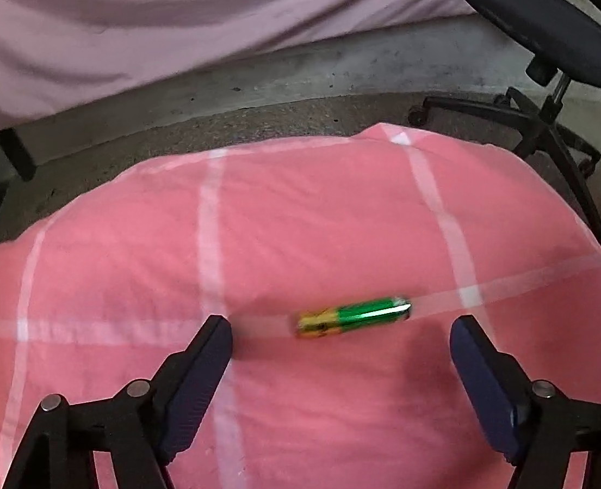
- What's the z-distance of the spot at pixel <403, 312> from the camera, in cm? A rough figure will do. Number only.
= 11
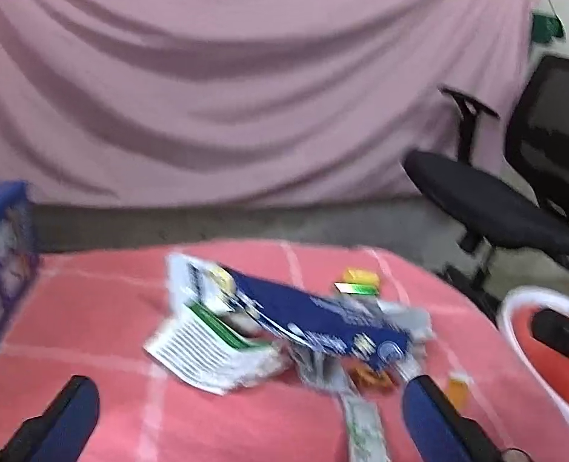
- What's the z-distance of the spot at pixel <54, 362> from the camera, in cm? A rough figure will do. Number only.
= 17
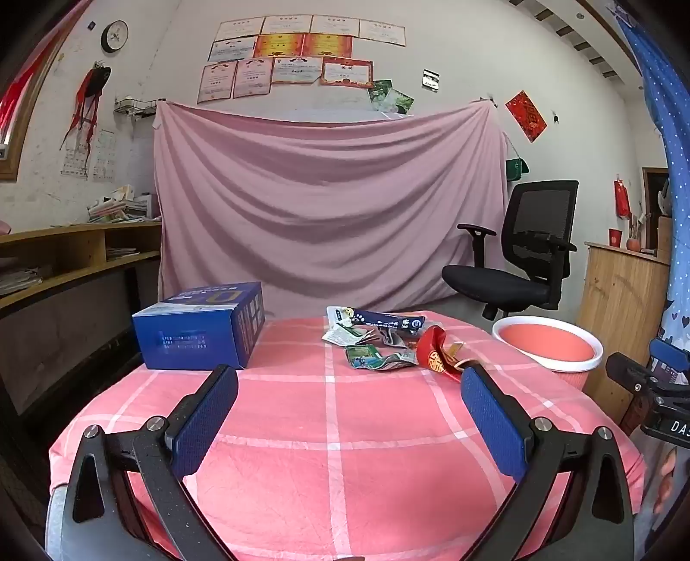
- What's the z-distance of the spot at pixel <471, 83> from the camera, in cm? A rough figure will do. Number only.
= 110
